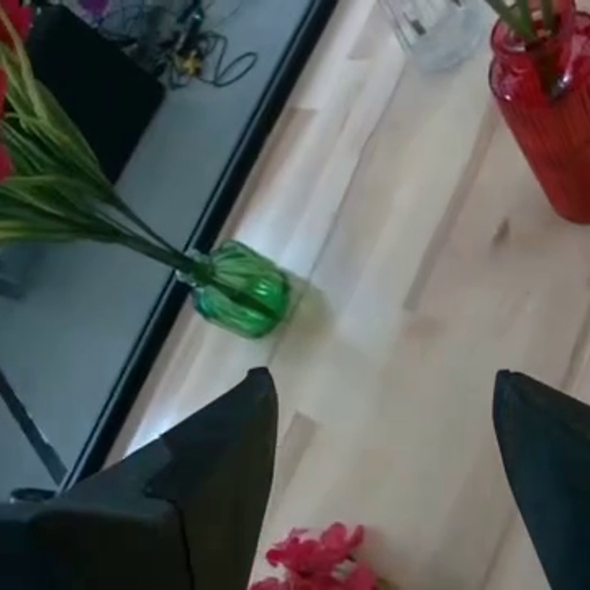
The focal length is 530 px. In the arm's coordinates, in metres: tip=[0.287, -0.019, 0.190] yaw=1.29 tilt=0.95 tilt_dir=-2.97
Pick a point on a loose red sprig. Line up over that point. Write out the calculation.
Loose red sprig: at (320, 556)
Going straight down, the gripper lands at: (576, 493)
Offset right in the picture ≈ -0.139 m
Offset up in the picture ≈ -0.027 m
Picture right, in the arm's axes = (cos(yaw), sin(yaw)) = (cos(1.29), sin(1.29)) = (0.277, 0.961)
Picture up, in the arm's axes = (-sin(yaw), cos(yaw)) = (-0.961, 0.277)
Move = offset right * picture right + offset up * picture up = -0.139 * (0.277, 0.961) + (-0.027) * (-0.961, 0.277) = (-0.013, -0.141) m
New position = tip + move = (0.287, -0.019) + (-0.013, -0.141) = (0.274, -0.160) m
Length of the move = sqrt((-0.013)^2 + (-0.141)^2) = 0.142 m
Lined up to begin with (within 0.02 m)? 0.142 >= 0.02, so no
